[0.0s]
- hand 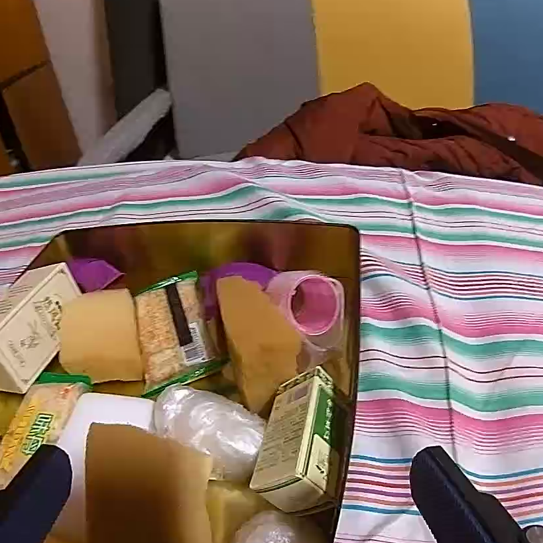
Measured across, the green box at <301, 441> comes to three centimetres.
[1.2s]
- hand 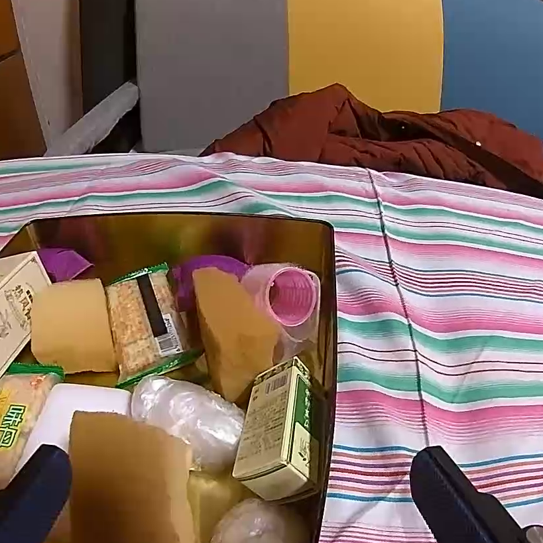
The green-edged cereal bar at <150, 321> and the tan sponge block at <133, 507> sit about fifteen centimetres from each other.
